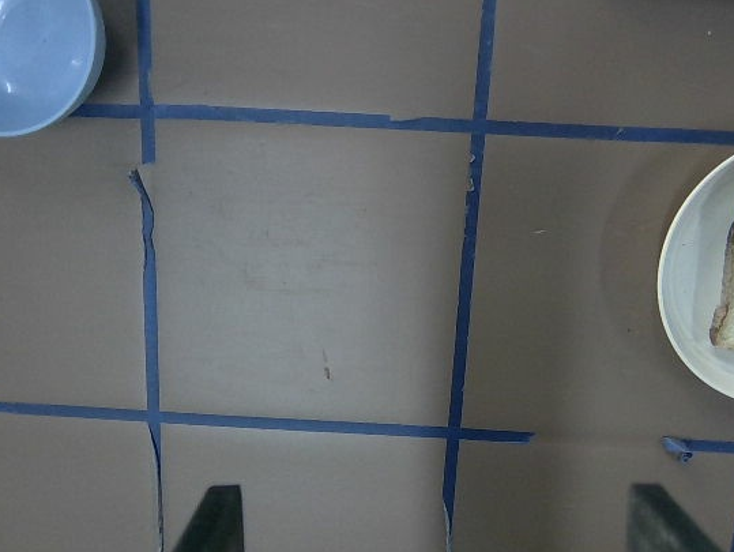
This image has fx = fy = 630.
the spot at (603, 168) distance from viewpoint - 46 centimetres
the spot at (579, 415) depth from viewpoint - 50 centimetres
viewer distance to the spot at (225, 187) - 48 centimetres
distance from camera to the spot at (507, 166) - 46 centimetres
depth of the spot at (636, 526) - 14 centimetres
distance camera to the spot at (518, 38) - 44 centimetres
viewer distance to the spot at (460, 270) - 48 centimetres
